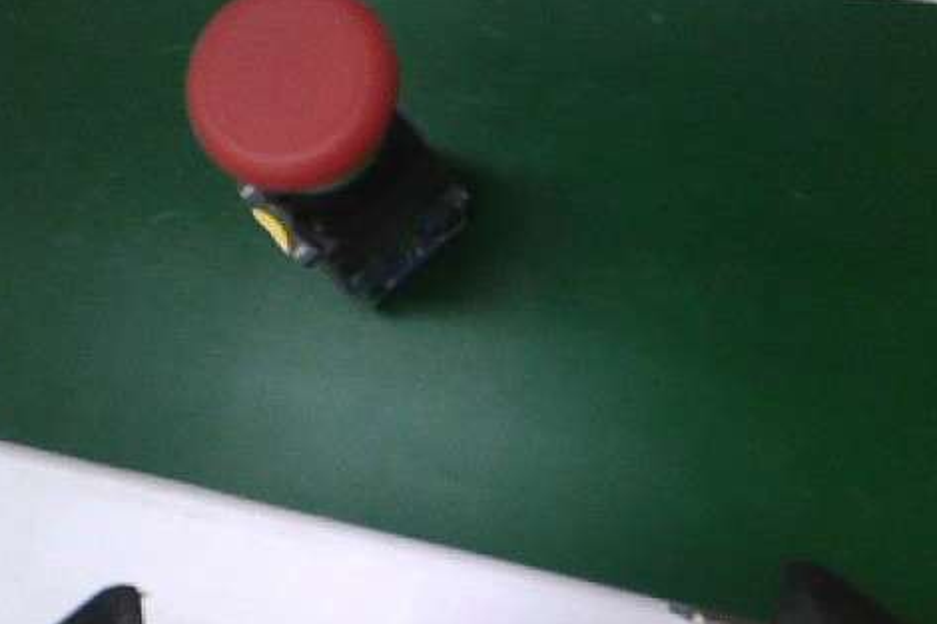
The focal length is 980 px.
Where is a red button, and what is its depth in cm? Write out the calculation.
Pixel: (294, 66)
Edges: (188, 84), (397, 84)
Size in the image = 397 - 188 = 209 px
Actual size ≈ 3.5 cm
Depth = focal length × actual size / size in the image = 980 × 3.5 / 209 = 16.4 cm
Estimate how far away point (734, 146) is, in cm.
23.4
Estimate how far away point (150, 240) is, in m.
0.251
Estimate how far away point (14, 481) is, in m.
0.319
